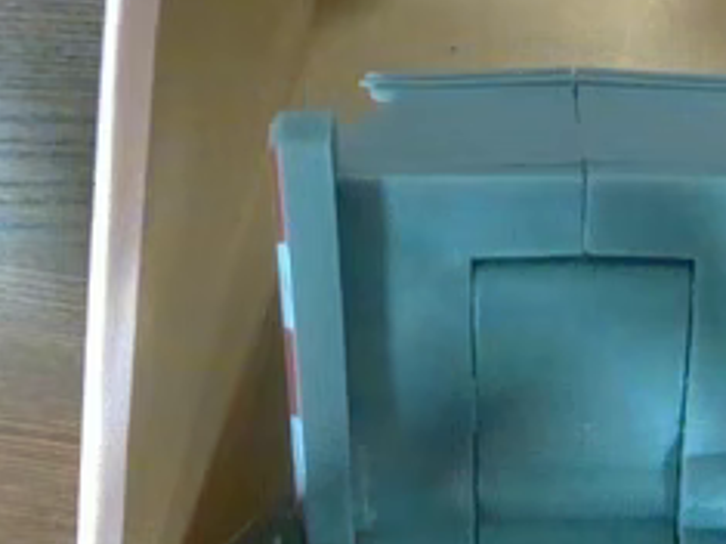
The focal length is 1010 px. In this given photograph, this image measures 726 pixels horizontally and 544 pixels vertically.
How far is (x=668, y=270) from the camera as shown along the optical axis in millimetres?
78

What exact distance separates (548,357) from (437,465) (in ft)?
0.04

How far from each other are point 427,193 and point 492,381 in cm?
1.7

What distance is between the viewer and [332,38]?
9.05 inches

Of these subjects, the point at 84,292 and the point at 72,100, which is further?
the point at 84,292

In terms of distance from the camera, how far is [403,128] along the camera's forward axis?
88 mm

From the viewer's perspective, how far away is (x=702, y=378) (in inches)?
3.17

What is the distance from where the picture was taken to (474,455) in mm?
86

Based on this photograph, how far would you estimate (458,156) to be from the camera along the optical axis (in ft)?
0.27

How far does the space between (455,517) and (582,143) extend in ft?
0.11

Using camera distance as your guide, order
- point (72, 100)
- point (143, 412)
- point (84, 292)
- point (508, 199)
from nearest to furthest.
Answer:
point (508, 199)
point (143, 412)
point (72, 100)
point (84, 292)

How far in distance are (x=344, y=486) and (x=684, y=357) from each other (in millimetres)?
30

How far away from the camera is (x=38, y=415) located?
0.984 ft

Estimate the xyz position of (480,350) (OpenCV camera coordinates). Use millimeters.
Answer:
(10, 6, 83)

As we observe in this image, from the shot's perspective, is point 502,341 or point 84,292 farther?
point 84,292

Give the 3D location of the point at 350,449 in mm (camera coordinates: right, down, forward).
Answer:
(-1, 15, 86)

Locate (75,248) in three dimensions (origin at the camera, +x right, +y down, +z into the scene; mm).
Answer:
(-71, -7, 273)

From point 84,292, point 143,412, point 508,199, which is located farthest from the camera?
point 84,292

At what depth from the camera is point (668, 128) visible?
83 millimetres

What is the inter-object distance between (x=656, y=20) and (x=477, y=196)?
152 mm

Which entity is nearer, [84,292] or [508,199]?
[508,199]

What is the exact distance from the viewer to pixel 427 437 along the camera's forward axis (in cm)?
8.7
